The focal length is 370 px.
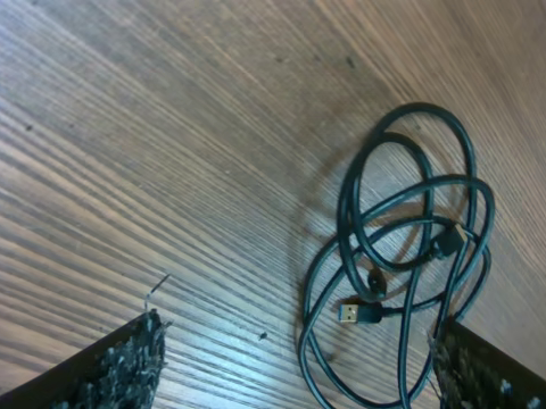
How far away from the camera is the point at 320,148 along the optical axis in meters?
0.201

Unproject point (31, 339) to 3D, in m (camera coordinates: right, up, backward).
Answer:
(-0.124, -0.069, -0.199)

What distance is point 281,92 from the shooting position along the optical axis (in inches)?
7.21

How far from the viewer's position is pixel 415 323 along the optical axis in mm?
285

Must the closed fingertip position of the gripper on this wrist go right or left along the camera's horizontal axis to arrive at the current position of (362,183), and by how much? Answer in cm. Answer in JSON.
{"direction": "right", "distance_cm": 4.7}

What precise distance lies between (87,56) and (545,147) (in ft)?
0.953

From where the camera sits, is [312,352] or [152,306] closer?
[152,306]

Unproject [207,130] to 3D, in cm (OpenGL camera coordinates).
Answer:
(-3.1, 3.6, -18.1)

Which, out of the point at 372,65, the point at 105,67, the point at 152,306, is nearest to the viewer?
the point at 105,67

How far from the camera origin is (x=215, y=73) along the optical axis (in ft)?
0.563

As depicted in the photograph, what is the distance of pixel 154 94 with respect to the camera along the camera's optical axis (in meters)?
0.168

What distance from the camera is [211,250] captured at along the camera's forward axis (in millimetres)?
207

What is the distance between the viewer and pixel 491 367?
66mm

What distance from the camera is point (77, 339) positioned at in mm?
207

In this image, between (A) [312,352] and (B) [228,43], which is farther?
(A) [312,352]

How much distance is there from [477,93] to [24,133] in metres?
0.238

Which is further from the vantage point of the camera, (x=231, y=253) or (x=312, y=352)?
(x=312, y=352)

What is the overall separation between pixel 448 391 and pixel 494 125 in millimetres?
202

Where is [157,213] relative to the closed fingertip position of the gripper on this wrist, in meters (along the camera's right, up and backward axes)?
(-0.065, 0.030, -0.096)

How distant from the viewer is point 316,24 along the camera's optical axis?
0.574 ft

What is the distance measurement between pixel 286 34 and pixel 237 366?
0.204 metres

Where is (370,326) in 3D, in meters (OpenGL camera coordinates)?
(0.073, -0.092, -0.271)

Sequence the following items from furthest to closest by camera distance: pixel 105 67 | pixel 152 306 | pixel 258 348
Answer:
pixel 258 348 → pixel 152 306 → pixel 105 67

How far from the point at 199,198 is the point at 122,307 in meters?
0.074

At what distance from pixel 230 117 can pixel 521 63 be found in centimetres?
18.5

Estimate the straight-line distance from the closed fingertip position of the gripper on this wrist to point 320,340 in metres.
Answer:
0.179

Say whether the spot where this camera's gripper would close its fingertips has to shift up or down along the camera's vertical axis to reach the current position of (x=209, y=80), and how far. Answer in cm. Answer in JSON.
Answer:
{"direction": "up", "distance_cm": 9.1}
